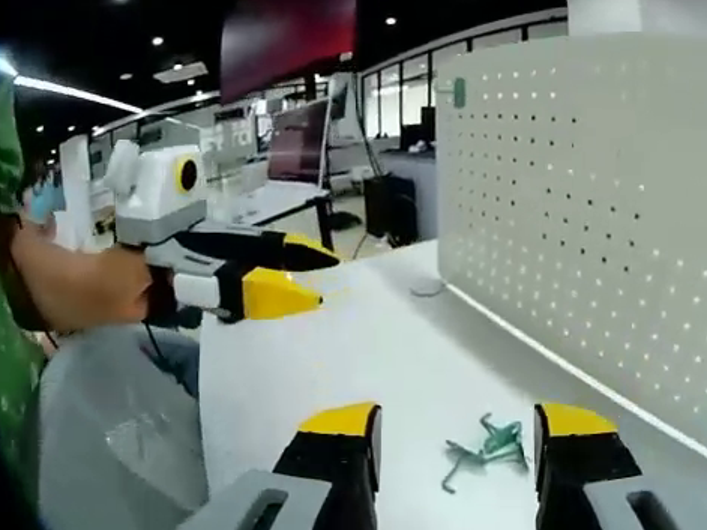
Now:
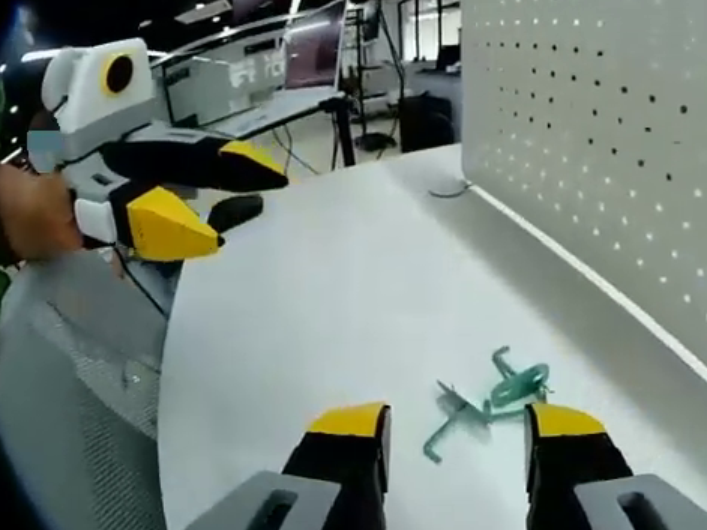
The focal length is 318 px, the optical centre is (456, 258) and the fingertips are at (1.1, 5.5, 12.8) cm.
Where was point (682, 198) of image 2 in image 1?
[634, 309]
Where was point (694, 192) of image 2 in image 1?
[648, 306]
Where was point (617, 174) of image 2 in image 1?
[581, 291]
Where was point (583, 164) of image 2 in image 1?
[552, 281]
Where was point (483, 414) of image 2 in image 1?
[480, 458]
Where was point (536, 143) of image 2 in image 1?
[509, 261]
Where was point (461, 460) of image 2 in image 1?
[466, 493]
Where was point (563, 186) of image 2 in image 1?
[537, 297]
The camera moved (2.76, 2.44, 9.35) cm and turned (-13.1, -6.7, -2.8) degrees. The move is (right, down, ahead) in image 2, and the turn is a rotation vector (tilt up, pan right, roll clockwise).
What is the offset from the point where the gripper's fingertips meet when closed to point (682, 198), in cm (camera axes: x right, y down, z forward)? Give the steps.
Same point in image 1: (634, 309)
Lens distortion: too large to triangulate
Estimated depth ≈ 17.9 cm
Right of the camera ≈ 15.8 cm
Down from the camera ≈ -4.2 cm
From the fingertips = (right, down, depth) - fingertips = (15.8, -4.2, 17.9) - (1.1, 5.5, 12.8) = (14.7, -9.7, 5.1) cm
Between the fingers? no
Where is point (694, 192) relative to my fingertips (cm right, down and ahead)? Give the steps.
Same point in image 1: (648, 306)
Lens distortion: too large to triangulate
Estimated depth ≈ 16.8 cm
Right of the camera ≈ 16.1 cm
Down from the camera ≈ -4.5 cm
From the fingertips = (right, down, depth) - fingertips = (16.1, -4.5, 16.8) - (1.1, 5.5, 12.8) = (15.0, -10.0, 4.0) cm
Between the fingers? no
